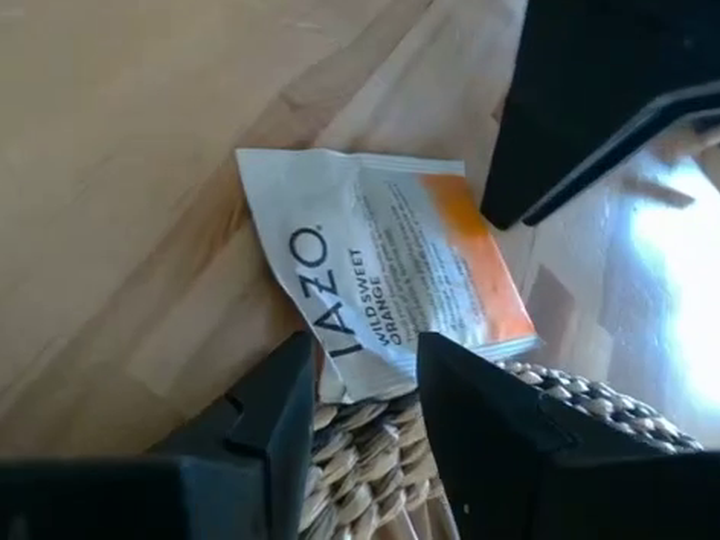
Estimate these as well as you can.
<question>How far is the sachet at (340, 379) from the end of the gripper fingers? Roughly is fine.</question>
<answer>around 0.01 metres</answer>
